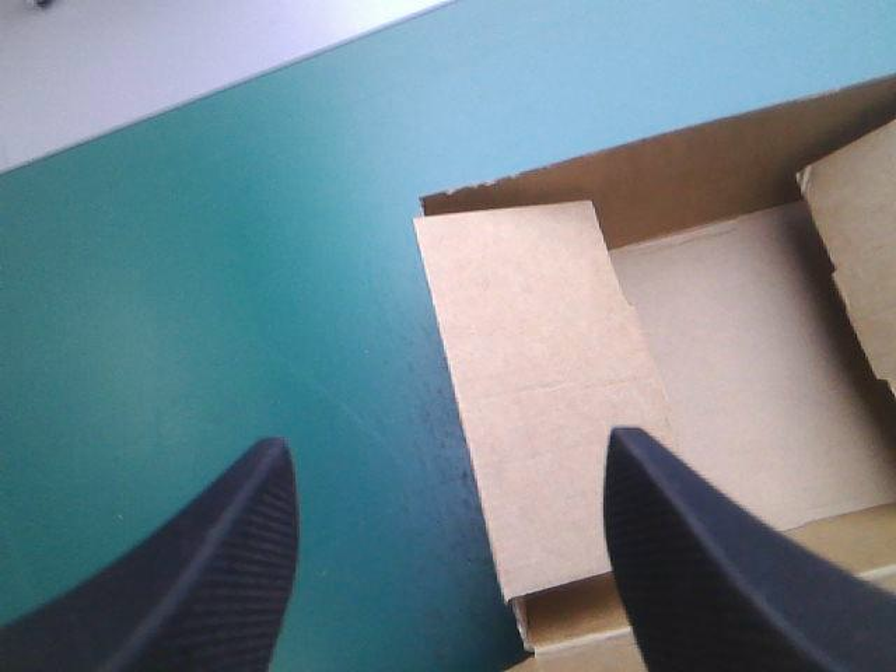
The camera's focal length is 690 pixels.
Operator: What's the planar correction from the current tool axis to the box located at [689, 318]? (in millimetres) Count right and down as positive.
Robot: (145, 81)
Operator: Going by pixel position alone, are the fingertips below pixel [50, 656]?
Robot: no
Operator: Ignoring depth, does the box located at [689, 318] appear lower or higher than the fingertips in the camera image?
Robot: higher
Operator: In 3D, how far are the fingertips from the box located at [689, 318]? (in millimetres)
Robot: 320
